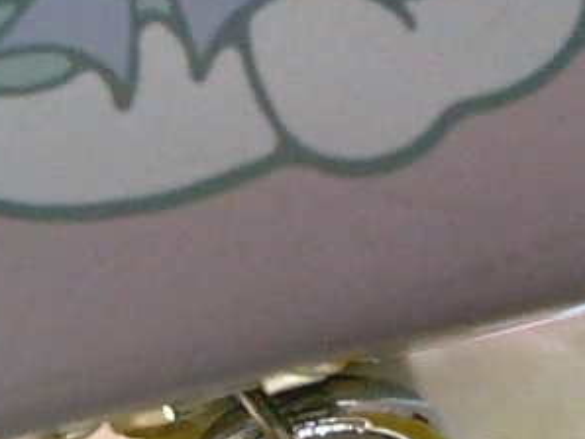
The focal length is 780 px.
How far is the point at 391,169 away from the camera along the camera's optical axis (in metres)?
0.04

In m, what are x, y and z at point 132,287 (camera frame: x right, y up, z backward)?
(-0.008, -0.003, -0.038)

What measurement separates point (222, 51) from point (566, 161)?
18mm

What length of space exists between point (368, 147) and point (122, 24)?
0.046ft

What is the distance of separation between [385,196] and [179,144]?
0.01 meters

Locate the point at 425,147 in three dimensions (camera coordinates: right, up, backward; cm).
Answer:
(0.6, 0.3, -3.7)

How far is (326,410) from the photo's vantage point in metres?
0.08

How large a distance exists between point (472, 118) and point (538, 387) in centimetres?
7.7

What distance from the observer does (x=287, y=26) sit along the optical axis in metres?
0.04

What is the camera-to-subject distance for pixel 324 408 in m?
0.08

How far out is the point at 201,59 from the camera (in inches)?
1.53

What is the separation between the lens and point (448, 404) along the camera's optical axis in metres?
0.10

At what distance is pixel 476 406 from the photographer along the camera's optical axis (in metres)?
0.10

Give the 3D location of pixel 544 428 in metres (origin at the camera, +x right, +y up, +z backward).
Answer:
(0.034, -0.028, -0.104)

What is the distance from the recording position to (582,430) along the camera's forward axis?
0.10m

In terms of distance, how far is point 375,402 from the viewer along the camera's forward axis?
77mm
